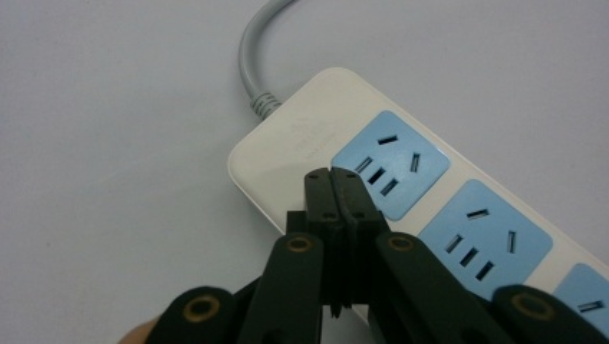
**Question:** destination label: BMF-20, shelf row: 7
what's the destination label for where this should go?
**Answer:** the destination label is BMF-20.

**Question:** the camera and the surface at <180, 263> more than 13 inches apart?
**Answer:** no

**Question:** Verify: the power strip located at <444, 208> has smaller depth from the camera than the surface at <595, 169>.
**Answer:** yes

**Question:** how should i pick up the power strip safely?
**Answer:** grip it by the sides of its casing rather than pulling on the cord, and keep metal tips out of the socket slots.

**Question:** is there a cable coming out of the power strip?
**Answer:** yes, a grey one

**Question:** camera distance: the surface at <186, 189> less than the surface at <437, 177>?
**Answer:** no

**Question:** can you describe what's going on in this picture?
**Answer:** a black gripper with its jaws together is over a white power strip lying on a plain pale surface. the strip has blue socket panels with nothing plugged in, and a grey cord curves away from one end.

